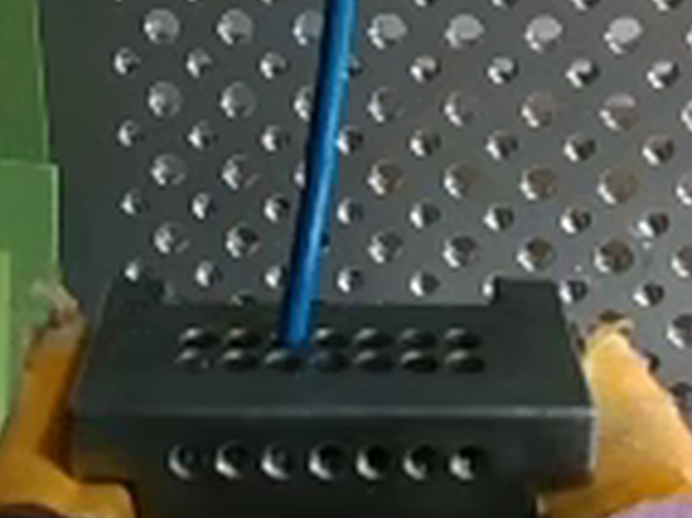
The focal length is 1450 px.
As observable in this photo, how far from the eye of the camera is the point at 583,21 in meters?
0.367

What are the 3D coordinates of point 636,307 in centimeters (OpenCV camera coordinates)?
(7.8, 1.3, 39.4)

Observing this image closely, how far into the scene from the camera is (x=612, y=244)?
0.388 m

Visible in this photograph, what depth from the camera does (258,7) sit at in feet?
1.232

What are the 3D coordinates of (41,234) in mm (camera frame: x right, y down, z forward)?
(-86, -7, 407)

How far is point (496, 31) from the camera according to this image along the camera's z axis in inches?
14.59

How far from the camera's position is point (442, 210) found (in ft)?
1.279

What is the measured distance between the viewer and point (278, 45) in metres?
0.379

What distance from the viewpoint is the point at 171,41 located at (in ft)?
1.252

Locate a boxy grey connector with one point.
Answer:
(331, 389)

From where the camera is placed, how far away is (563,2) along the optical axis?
0.366 m
